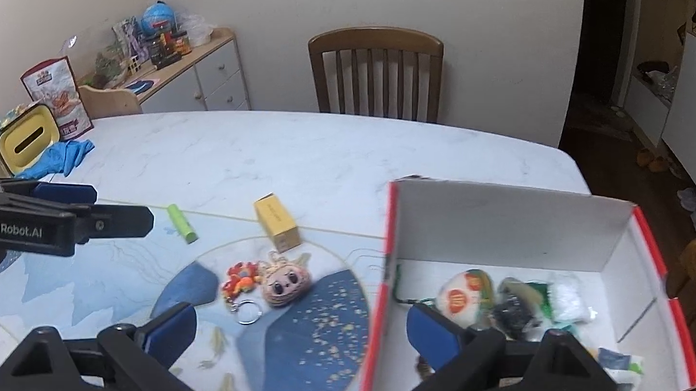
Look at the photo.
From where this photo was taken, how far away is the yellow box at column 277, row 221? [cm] 42.4 centimeters.
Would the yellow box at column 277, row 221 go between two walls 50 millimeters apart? Yep.
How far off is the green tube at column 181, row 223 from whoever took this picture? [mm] 471 millimeters.
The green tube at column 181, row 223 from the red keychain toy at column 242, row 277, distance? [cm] 13.9 centimeters.
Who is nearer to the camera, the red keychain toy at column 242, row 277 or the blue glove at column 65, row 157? The red keychain toy.
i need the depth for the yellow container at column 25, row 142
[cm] 67.9 centimeters.
